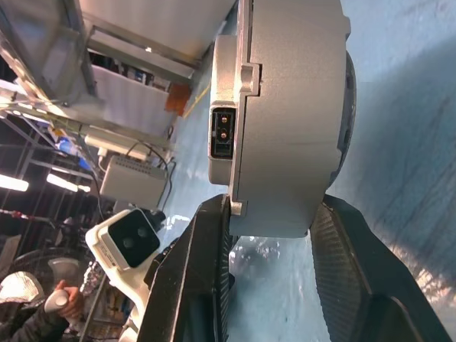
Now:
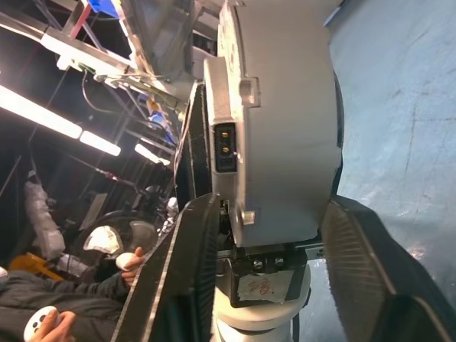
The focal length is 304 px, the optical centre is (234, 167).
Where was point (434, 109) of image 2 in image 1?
hidden
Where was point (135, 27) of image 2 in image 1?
[12, 51]
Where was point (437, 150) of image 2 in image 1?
hidden
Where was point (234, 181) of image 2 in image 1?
moved
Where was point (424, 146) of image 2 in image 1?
hidden
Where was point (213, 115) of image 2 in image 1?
moved
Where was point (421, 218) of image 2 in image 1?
hidden
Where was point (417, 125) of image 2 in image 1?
hidden
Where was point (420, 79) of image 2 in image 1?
hidden
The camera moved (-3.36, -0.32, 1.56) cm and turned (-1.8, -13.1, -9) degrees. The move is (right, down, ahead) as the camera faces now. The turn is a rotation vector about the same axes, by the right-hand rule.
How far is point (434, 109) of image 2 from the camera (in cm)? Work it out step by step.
Same point in image 1: hidden, so can't triangulate
Depth by eye ≈ 24.1 cm
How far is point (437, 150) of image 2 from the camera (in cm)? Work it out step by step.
Same point in image 1: hidden, so can't triangulate
Depth by eye ≈ 21.9 cm
